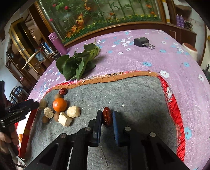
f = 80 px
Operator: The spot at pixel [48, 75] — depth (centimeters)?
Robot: 41.0 centimeters or so.
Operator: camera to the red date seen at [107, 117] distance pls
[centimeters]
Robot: Its depth is about 11.4 centimeters.
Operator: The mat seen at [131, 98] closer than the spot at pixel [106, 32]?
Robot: Yes
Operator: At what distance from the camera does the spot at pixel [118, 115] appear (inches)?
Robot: Maybe 4.2 inches.
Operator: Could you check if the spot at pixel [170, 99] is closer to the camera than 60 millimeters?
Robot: No
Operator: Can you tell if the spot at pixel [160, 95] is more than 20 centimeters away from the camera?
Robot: No
